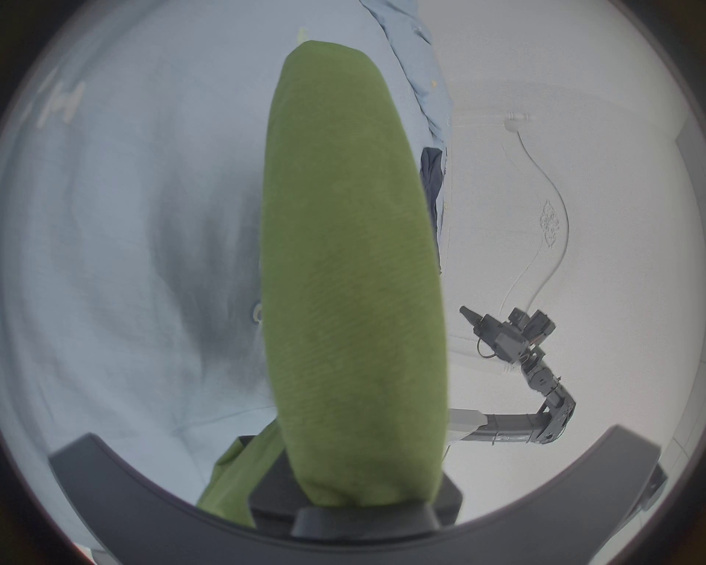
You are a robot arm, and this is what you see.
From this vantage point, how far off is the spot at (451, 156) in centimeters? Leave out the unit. 89.1
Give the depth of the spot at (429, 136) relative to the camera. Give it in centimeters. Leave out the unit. 56.9
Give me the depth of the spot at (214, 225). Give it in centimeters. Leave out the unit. 10.5
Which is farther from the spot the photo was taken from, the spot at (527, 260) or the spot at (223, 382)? spot at (527, 260)
